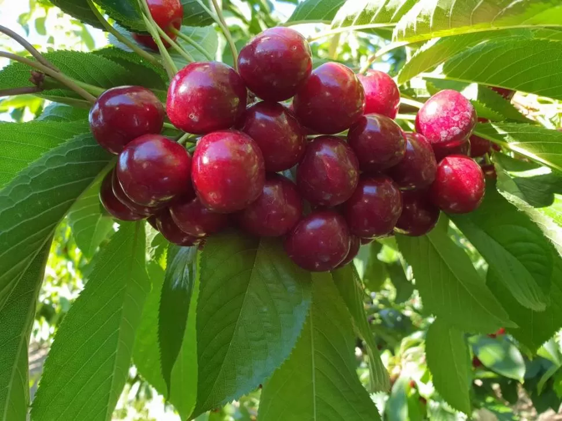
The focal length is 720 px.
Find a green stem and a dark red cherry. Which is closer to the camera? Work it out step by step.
Green stem: pixel (193, 44), depth ~ 29.9 cm
Dark red cherry: pixel (227, 171), depth ~ 22.1 cm
Compare the depths: 22.1 < 29.9
Answer: dark red cherry
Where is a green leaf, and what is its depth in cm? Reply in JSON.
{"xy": [245, 315], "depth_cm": 24.5}
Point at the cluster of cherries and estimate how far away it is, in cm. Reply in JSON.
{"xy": [287, 154], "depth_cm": 23.9}
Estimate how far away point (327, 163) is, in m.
0.241
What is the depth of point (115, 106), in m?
0.240
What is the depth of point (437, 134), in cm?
27.5
